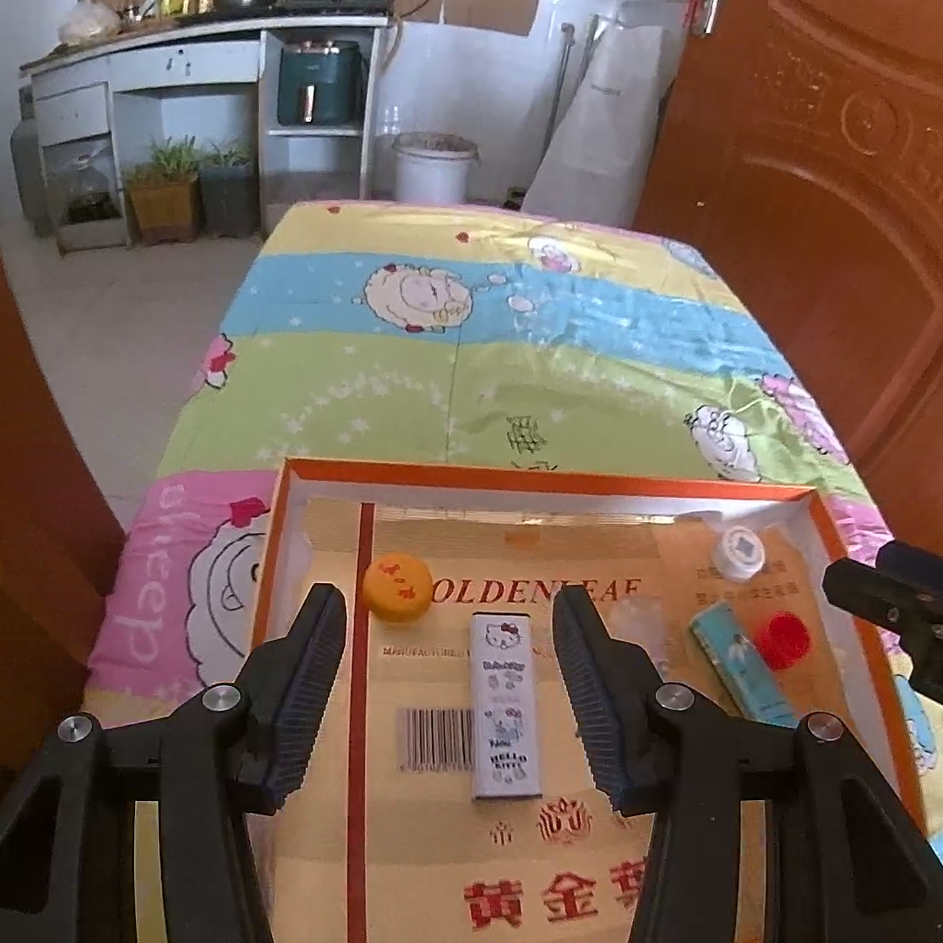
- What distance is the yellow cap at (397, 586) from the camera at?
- 8.4 inches
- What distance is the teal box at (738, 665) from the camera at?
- 8.0 inches
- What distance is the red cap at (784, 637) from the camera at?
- 8.5 inches
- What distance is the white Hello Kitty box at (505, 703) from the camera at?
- 7.2 inches
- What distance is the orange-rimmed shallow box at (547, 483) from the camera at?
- 9.6 inches
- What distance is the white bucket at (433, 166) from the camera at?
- 57.4 inches
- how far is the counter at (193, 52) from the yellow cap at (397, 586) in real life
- 63.3 inches
